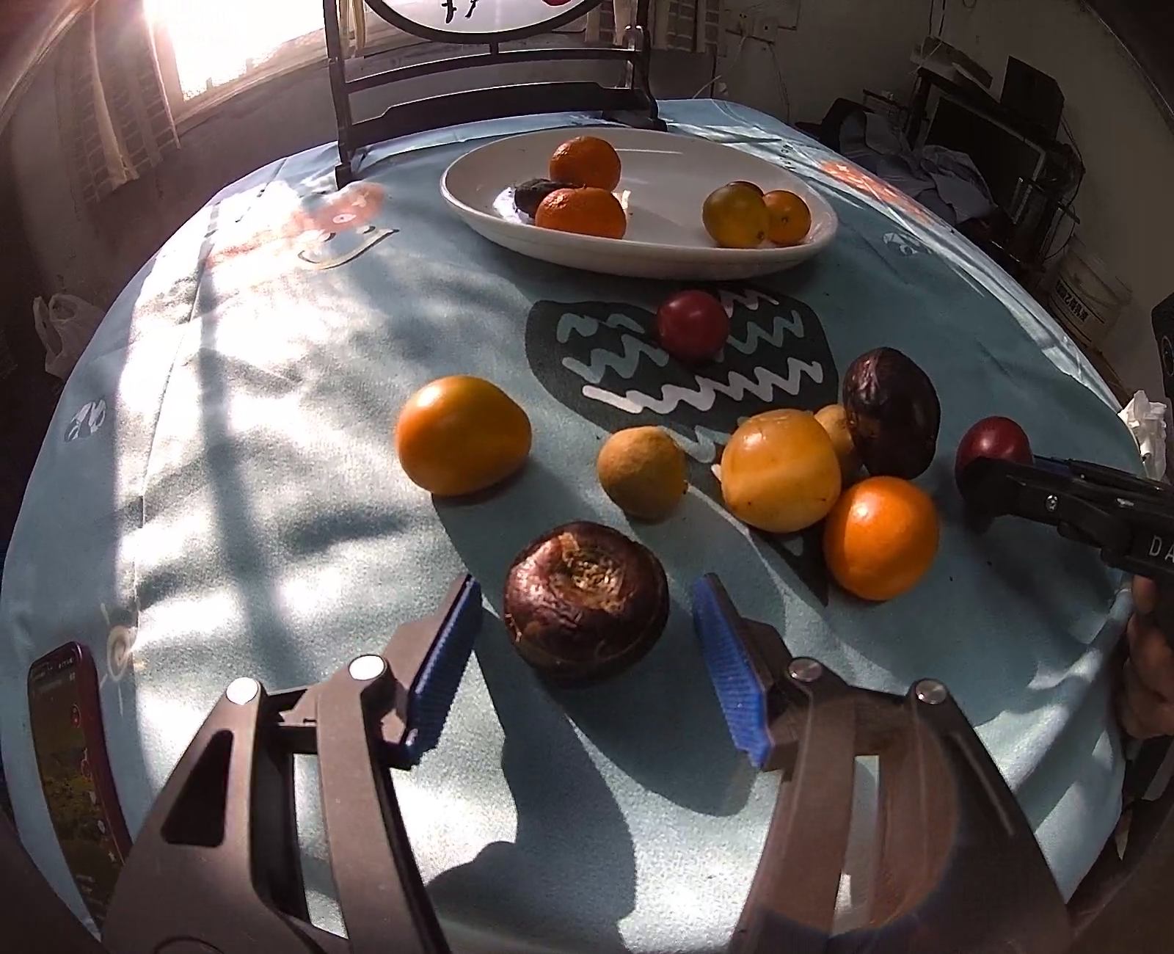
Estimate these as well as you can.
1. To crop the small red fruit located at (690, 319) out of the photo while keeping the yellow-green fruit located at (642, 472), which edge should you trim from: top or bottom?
top
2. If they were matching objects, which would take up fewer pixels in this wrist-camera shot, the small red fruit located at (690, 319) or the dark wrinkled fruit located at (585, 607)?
the small red fruit
